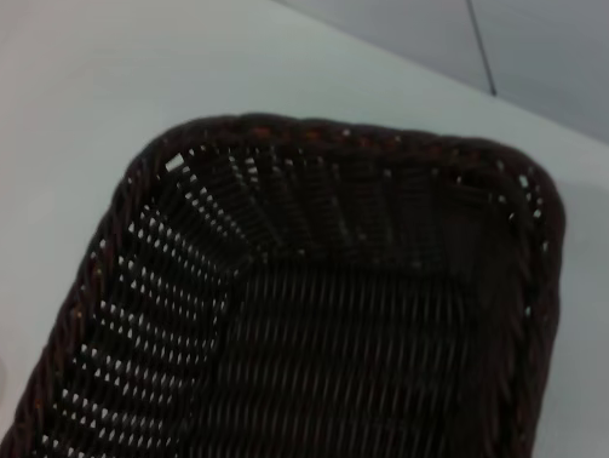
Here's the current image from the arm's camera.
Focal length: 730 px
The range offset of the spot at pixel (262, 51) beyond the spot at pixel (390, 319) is 4.2 inches.
